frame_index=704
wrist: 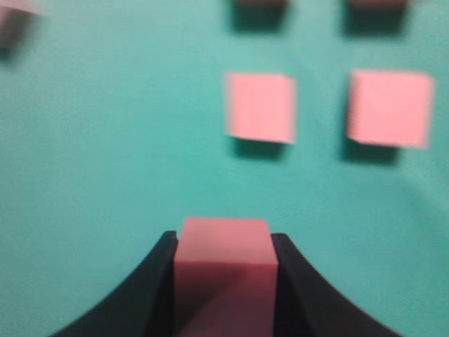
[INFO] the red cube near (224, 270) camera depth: 9.8 centimeters.
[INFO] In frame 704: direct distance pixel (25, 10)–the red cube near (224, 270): 20.1 centimeters.
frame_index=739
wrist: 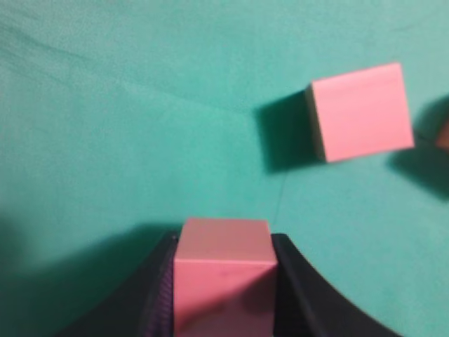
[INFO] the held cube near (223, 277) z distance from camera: 10.0 centimeters.
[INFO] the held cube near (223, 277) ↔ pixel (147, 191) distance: 7.7 centimeters.
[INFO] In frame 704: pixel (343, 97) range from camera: 18.2 centimeters.
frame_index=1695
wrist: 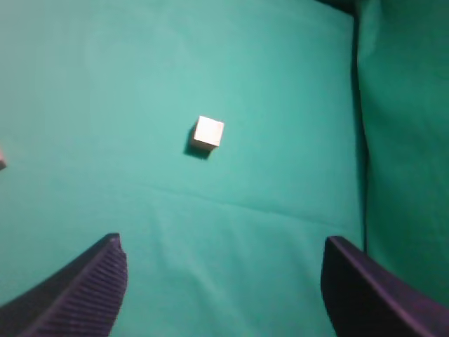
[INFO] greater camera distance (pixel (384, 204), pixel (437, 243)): Pixel (384, 204).
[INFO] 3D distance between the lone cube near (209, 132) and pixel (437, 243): 27.5 centimeters.
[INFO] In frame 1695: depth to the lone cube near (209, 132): 40.0 centimeters.
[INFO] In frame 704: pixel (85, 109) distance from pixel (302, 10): 14.0 centimeters.
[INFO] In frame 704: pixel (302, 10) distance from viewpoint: 17.5 centimeters.
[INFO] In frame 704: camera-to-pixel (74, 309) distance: 26.3 centimeters.
